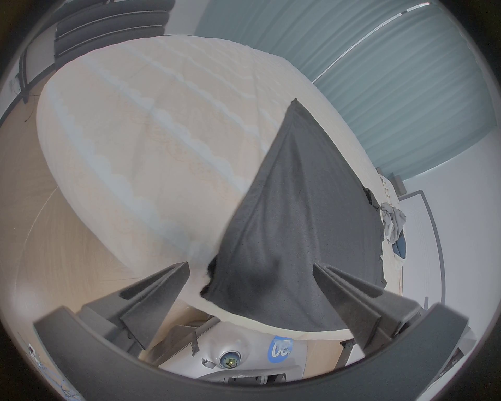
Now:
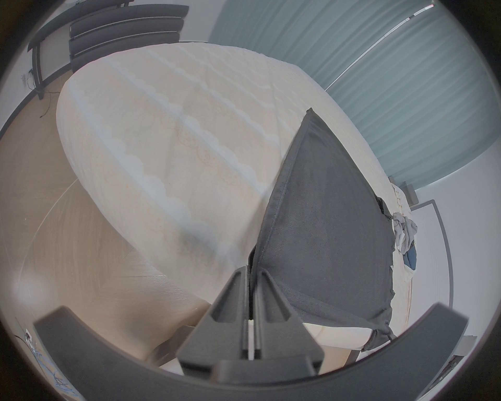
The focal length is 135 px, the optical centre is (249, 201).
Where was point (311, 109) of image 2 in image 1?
[295, 99]
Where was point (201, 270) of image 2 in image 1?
hidden
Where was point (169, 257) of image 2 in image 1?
[140, 259]
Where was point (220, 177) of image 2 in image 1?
[191, 172]
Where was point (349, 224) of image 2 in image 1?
[336, 217]
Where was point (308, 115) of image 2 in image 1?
[292, 105]
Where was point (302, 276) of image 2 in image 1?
[285, 275]
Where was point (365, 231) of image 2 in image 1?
[353, 223]
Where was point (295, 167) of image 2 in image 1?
[276, 159]
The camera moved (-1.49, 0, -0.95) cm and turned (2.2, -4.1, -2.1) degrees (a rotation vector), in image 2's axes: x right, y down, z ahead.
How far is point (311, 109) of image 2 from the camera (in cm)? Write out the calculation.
Same point in image 1: (295, 99)
Lens distortion: too large to triangulate
Estimated depth ≈ 31.8 cm
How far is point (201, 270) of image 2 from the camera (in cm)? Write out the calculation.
Same point in image 1: hidden, so can't triangulate
Estimated depth ≈ 10.3 cm
